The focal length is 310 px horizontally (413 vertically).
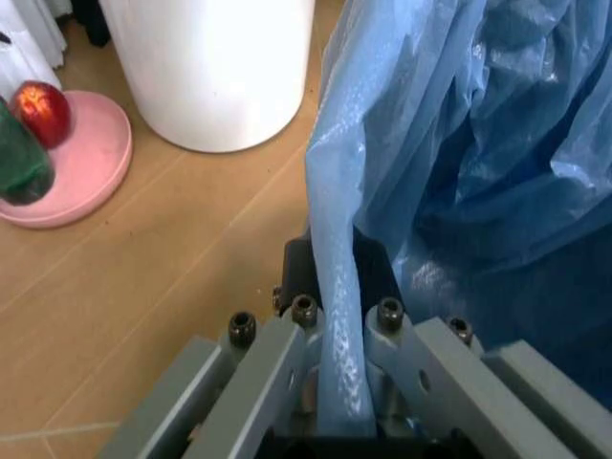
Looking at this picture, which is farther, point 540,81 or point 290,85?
point 290,85

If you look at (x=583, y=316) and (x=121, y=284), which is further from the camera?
(x=121, y=284)

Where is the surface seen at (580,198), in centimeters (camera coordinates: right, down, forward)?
(15.7, -1.4, 17.5)

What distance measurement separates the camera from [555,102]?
0.522 ft

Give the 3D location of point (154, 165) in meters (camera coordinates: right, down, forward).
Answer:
(-0.254, -0.083, 0.531)

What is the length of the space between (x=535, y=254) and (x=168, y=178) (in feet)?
1.65

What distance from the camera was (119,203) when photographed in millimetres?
492

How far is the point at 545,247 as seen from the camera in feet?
0.65

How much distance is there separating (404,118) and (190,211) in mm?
418

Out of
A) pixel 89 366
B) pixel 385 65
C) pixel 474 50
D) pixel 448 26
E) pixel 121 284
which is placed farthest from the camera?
pixel 121 284

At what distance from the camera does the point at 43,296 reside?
0.42 m

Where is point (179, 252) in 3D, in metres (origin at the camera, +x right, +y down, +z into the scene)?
(-0.186, 0.025, 0.467)

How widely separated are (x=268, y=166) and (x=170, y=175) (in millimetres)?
165

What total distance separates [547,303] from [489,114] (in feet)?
0.36

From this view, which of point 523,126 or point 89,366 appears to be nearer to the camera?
point 523,126

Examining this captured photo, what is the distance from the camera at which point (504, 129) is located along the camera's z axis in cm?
17.4

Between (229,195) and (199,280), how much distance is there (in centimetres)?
12.3

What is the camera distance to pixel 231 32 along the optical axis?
42.0cm

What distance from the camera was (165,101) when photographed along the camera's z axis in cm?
49.8

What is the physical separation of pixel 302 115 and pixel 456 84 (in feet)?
1.58

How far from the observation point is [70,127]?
20.78 inches

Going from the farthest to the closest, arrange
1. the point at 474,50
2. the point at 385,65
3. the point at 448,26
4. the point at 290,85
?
the point at 290,85
the point at 474,50
the point at 448,26
the point at 385,65

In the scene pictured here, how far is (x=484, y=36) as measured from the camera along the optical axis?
0.15 meters
